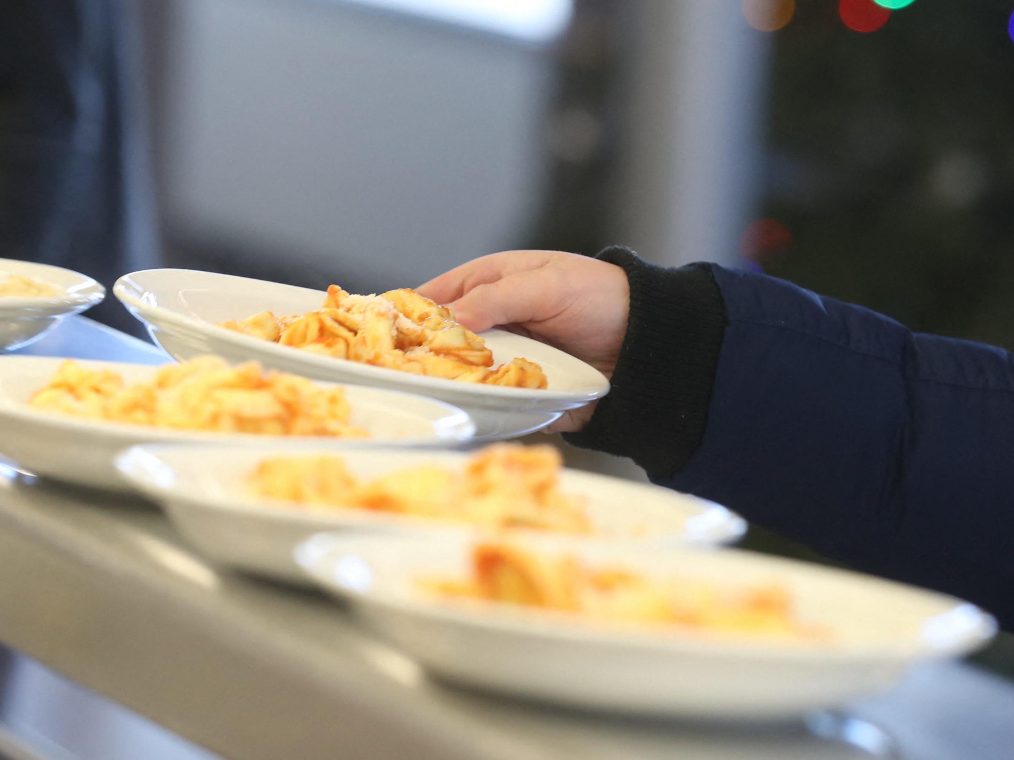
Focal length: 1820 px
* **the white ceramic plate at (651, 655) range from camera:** 58.5 cm
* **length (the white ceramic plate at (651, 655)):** 22.5 cm
